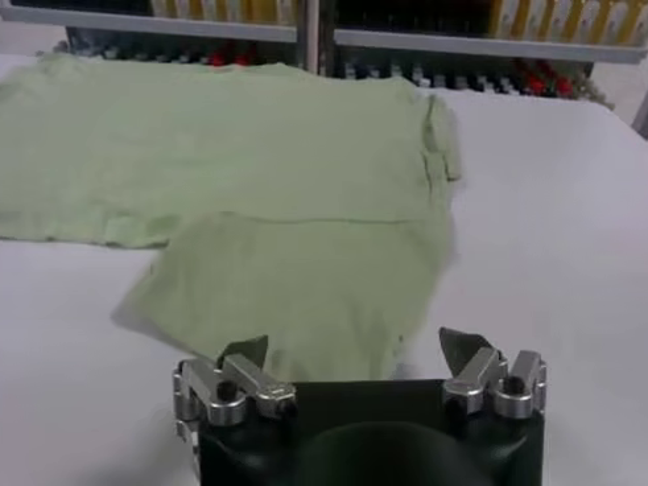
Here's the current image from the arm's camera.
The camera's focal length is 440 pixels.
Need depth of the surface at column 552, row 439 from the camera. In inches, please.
8.5 inches
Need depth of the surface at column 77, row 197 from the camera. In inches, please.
14.6 inches
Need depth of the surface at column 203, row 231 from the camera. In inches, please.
13.4 inches
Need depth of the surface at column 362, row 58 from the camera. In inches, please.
57.9 inches
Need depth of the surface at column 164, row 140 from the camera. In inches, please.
18.3 inches
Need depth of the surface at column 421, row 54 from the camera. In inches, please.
57.3 inches
